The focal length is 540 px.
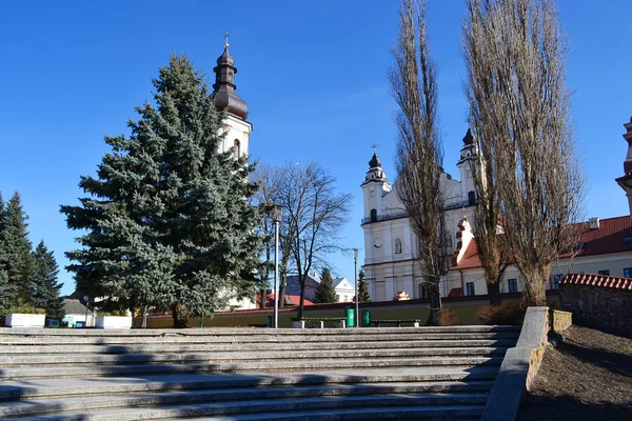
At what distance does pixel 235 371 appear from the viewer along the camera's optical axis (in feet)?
28.3

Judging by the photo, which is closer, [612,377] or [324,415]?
[324,415]

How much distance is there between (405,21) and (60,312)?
1359 inches

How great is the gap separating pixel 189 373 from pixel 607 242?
121ft

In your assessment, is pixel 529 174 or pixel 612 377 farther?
pixel 529 174

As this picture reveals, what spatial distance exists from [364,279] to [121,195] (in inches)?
1905

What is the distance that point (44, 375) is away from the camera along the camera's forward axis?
7.77m

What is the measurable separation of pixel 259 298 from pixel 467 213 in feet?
89.2

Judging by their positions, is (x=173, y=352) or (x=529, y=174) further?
(x=529, y=174)

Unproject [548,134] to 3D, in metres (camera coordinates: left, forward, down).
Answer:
(-6.62, 15.37, -2.18)

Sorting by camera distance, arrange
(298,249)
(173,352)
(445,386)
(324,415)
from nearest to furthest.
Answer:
(324,415) → (445,386) → (173,352) → (298,249)

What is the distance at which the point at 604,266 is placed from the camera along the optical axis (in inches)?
1452

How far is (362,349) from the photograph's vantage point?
33.1 ft

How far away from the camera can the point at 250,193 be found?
18953mm

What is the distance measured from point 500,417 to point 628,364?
15.5 feet

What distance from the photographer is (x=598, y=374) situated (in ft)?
29.0

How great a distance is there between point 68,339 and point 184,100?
11.6 meters

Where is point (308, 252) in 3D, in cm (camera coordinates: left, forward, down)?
(49, 3359, 259)

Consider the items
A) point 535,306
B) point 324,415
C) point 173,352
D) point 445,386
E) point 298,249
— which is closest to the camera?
point 324,415

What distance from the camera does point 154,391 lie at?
24.2 ft

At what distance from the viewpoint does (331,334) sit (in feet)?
36.7

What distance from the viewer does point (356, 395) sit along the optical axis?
7691 mm

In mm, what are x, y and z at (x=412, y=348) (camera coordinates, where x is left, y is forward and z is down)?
(-1802, 10078, 2590)
